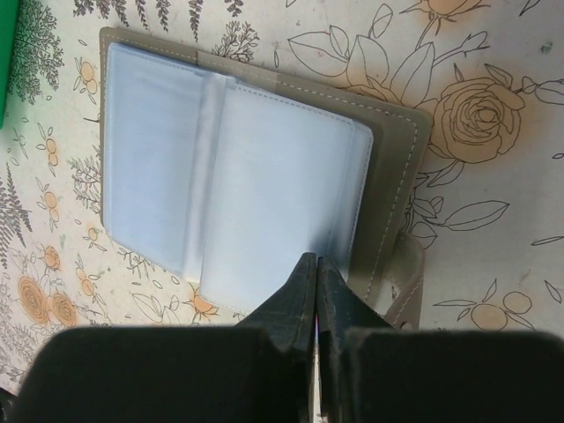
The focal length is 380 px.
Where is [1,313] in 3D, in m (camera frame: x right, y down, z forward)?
(-0.238, 0.087, 0.346)

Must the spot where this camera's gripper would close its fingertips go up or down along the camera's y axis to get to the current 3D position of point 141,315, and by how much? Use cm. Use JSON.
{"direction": "down", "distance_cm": 4.2}

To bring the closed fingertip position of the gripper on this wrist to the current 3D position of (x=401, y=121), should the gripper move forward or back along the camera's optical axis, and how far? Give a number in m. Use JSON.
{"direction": "back", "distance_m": 0.028}

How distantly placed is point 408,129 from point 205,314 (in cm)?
14.1

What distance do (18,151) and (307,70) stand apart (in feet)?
0.720

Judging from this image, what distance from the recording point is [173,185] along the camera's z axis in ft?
0.589

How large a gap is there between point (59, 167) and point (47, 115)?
3.1 centimetres

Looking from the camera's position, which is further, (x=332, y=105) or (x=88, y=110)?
(x=88, y=110)

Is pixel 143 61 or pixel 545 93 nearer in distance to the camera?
pixel 545 93

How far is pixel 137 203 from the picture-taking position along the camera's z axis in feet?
0.639

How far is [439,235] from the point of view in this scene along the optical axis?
0.127m

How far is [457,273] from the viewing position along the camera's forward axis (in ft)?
0.416

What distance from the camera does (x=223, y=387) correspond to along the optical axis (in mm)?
31

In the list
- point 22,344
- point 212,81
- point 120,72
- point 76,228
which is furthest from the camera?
point 22,344

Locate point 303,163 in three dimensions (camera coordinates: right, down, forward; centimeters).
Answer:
(0.8, -1.8, 14.3)

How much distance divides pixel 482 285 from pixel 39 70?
0.255 m

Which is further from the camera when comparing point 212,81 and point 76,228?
point 76,228

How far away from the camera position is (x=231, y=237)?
0.552 ft

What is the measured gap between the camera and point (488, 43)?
107mm

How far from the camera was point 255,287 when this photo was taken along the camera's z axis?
169mm

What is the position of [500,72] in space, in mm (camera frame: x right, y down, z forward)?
(65, -41, 107)

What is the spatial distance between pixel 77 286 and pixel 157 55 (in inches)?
6.85

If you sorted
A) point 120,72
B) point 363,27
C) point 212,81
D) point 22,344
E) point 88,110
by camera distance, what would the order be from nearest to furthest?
point 363,27, point 212,81, point 120,72, point 88,110, point 22,344

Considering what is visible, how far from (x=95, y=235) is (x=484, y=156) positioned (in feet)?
0.718

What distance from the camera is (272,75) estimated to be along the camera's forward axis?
0.145 metres

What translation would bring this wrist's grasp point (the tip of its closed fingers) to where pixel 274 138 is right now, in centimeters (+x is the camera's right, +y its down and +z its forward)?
(-1.7, -4.8, -0.2)

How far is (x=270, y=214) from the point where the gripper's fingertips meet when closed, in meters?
0.027
